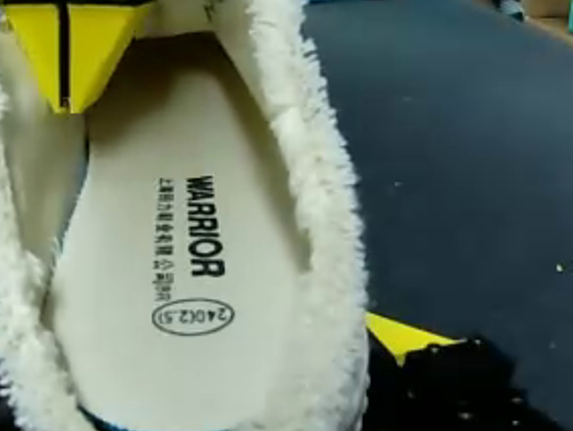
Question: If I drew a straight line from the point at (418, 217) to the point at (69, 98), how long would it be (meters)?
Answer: 0.127 m.

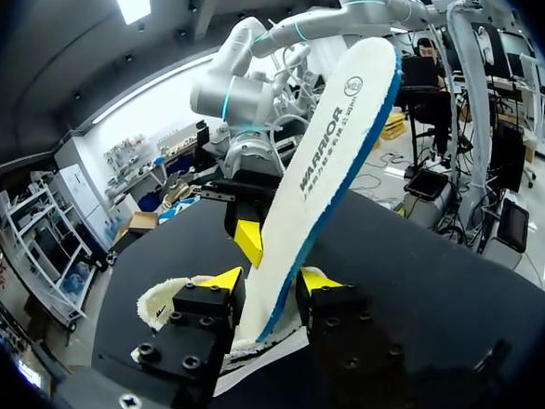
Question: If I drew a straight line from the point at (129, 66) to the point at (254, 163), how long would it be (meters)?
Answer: 4.760 m.

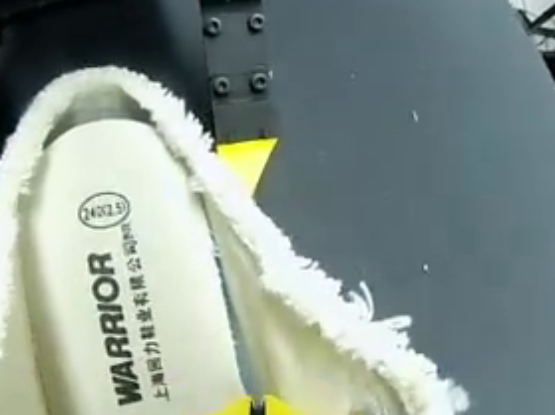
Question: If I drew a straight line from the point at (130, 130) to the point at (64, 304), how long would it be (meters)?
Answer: 0.060 m.

